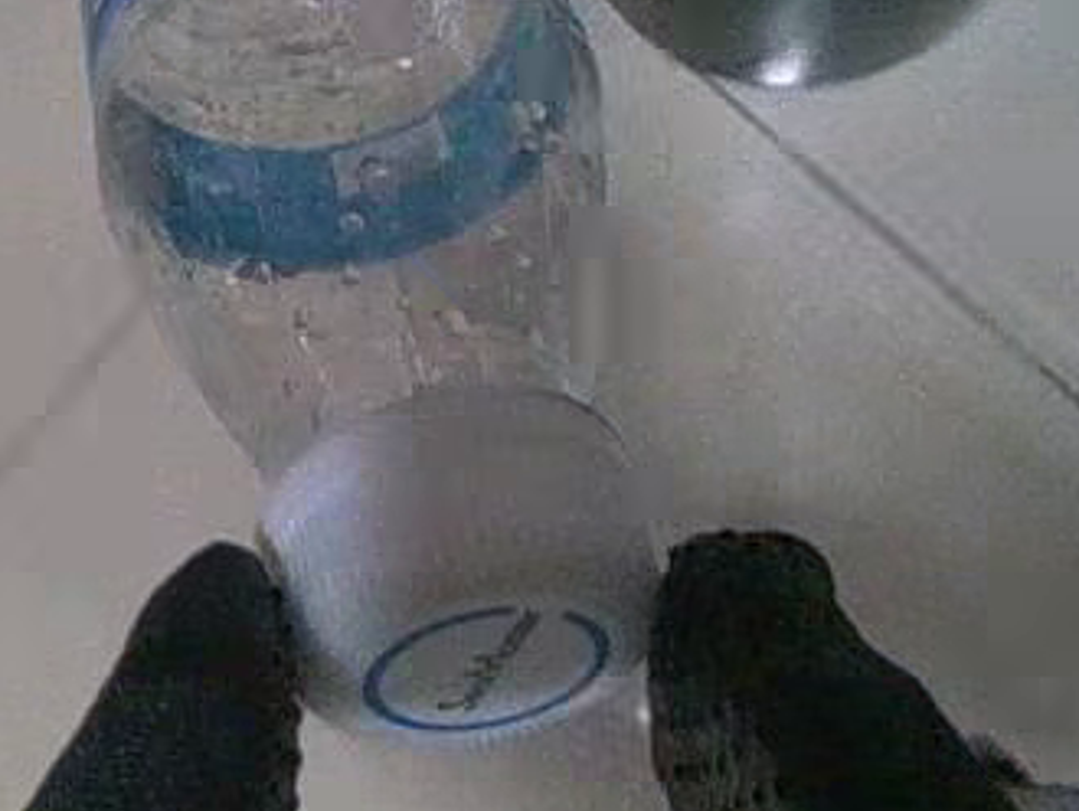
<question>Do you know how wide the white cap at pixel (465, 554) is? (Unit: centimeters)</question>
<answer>2.8</answer>
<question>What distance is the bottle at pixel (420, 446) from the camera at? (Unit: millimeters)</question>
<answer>97</answer>
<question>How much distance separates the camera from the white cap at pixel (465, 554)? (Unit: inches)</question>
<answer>3.7</answer>
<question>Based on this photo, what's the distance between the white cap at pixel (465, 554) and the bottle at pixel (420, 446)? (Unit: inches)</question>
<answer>0.4</answer>
